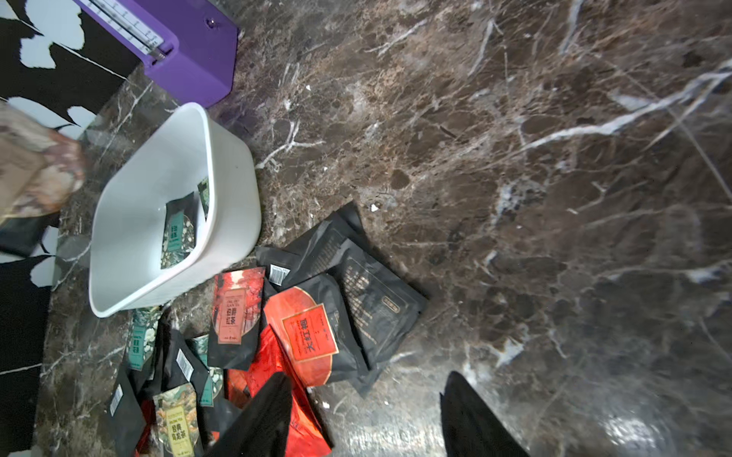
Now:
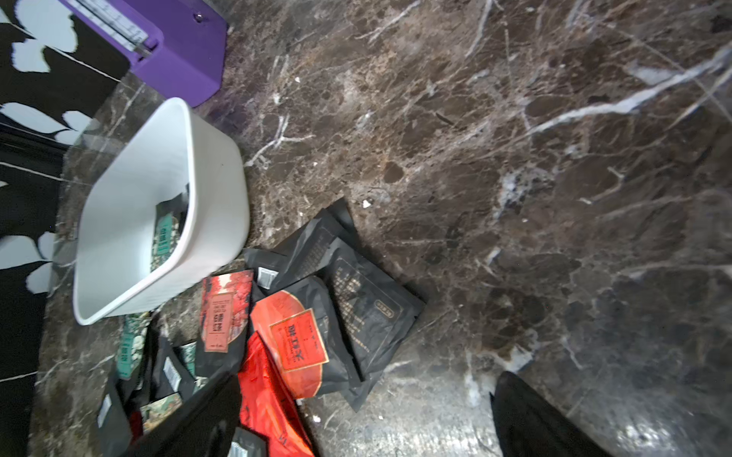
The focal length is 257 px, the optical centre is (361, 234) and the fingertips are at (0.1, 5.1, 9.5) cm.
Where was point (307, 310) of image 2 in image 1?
[319, 305]
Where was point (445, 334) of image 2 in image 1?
[446, 328]
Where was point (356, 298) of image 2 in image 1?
[365, 294]
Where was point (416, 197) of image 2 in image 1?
[421, 203]
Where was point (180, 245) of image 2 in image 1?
[200, 241]
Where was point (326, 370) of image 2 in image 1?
[336, 360]
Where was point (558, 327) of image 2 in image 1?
[546, 322]
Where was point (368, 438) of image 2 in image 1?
[375, 421]
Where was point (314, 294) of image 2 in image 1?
[326, 290]
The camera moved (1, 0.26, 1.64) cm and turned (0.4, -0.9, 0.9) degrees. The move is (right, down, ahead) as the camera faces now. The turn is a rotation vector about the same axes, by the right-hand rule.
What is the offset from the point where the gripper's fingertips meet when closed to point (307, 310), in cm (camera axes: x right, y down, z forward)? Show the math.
In image 1: (319, 305)
Lens distortion: small
Corrected for the turn = (319, 305) rotated by (-0.4, 0.9, -0.9) degrees = (324, 307)
Parallax in x = 324 - 307 = 17 px
Pixels from centre = 324 - 361 = -37 px
Depth = (focal length * move right - pixels from centre * move ahead) / parallax = (257 * 1 - (-37) * 1.64) / 17 = (257 - (-60.68)) / 17 = 317.68 / 17 = 18.7 cm
Right of the camera ~ -3.9 cm
Down from the camera ~ 5.2 cm
From the fingertips = (right, down, depth) - fingertips = (-3.9, 5.2, 18.7) - (0.1, 5.1, 9.5) = (-4.0, 0.1, 9.2) cm
Would the fingertips close on that exact spot? no
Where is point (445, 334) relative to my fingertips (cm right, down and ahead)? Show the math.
In image 1: (446, 328)
Lens distortion: small
Corrected for the turn = (446, 328) rotated by (-0.4, 0.9, -0.9) degrees = (452, 329)
Parallax in x = 452 - 445 = 7 px, too small to triangulate
Depth by eye ~ 15.9 cm
Right of the camera ~ 5.2 cm
Down from the camera ~ 5.8 cm
From the fingertips = (right, down, depth) - fingertips = (5.2, 5.8, 15.9) - (0.1, 5.1, 9.5) = (5.1, 0.7, 6.4) cm
Would the fingertips close on that exact spot? no
